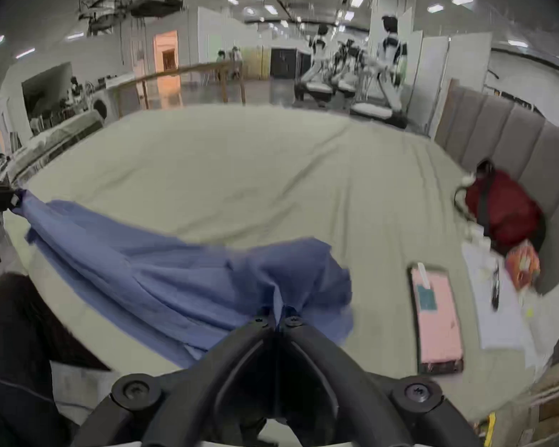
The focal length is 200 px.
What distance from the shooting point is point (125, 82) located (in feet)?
4.962

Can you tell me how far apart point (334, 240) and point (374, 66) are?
244.1cm

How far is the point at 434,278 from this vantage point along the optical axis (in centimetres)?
24.0

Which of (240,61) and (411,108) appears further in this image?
(411,108)

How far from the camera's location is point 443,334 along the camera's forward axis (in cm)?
17.8

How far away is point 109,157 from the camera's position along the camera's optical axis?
51.6 centimetres

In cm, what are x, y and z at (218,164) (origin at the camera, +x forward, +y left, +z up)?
(44.9, 14.3, 13.8)

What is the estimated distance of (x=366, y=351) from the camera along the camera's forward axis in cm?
17.8

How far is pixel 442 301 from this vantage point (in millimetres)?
212

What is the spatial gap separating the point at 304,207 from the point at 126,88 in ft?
10.343

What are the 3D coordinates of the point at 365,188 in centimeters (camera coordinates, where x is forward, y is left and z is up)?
(40.3, -18.3, 7.5)

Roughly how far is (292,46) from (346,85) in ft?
12.471

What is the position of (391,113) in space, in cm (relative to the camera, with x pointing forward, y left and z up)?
(187.5, -129.1, 126.6)

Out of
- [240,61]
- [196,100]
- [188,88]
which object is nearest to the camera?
[240,61]

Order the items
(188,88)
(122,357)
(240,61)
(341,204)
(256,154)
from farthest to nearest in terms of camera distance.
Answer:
1. (188,88)
2. (240,61)
3. (256,154)
4. (341,204)
5. (122,357)

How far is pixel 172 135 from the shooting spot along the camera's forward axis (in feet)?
2.045

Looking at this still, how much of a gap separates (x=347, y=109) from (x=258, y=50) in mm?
5374

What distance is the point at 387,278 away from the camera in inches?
9.69

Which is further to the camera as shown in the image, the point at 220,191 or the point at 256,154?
the point at 256,154

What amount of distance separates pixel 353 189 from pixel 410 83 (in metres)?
4.271

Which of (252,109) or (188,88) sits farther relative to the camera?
(188,88)

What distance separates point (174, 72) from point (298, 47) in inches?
260.56

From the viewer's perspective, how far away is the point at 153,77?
4.934 feet
